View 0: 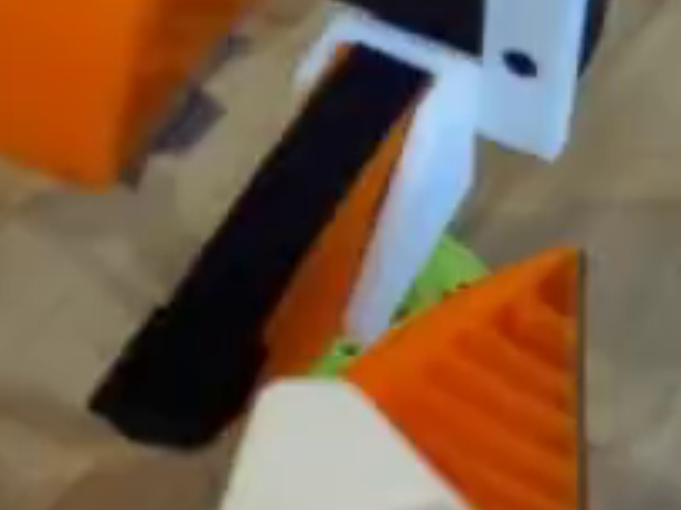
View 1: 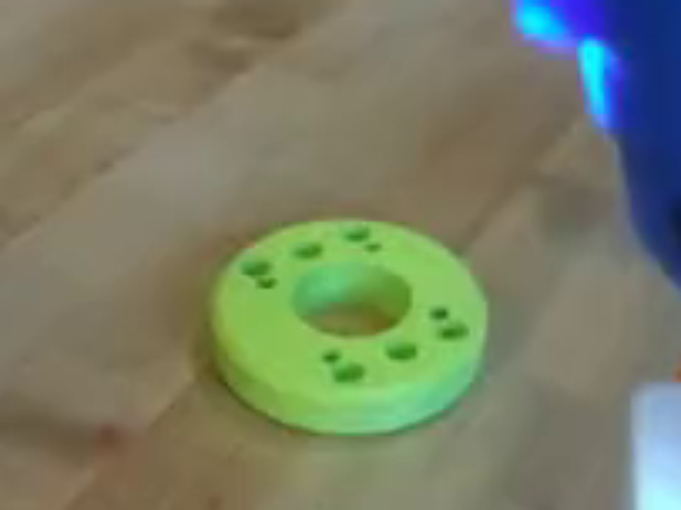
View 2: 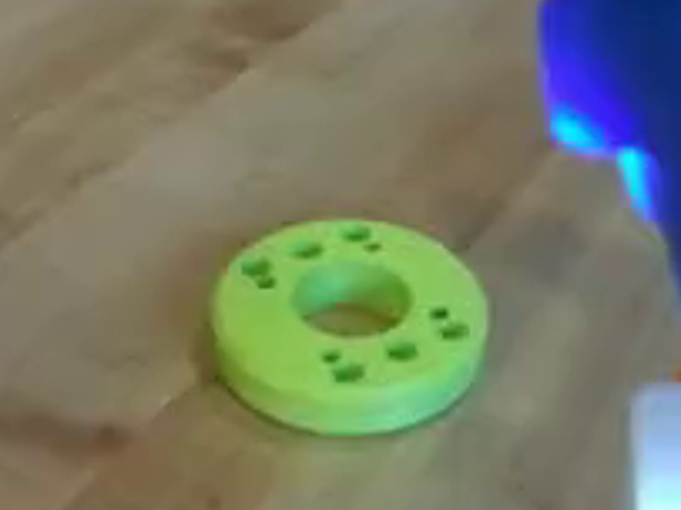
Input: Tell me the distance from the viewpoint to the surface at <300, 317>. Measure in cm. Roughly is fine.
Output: 39 cm
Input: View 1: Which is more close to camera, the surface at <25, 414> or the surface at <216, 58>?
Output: the surface at <25, 414>
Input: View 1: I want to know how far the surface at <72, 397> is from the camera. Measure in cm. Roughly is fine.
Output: 39 cm
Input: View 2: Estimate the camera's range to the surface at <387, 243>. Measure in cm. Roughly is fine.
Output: 43 cm
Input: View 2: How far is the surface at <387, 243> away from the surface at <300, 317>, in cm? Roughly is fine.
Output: 5 cm
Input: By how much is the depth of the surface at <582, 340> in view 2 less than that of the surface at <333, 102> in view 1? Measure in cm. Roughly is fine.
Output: 11 cm
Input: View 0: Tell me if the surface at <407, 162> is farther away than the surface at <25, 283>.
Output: no
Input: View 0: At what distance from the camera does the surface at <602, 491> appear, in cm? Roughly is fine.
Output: 36 cm
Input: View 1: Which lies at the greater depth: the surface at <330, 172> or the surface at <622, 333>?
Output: the surface at <330, 172>
